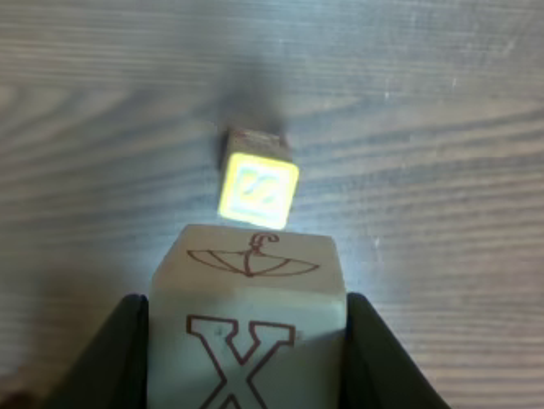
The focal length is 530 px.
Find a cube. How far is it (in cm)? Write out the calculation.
Position in the image: (247, 310)
Edge pixels: (148, 327), (343, 332)
Apparent size = √((343 − 148)² + (332 − 327)²) = 195 px
True size ≈ 3.0 cm
Depth = focal length × true size ÷ apparent size = 530 × 3.0 ÷ 195 = 8.2 cm
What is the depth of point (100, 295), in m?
0.308
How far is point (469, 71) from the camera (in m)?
0.280
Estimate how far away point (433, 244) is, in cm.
30.3
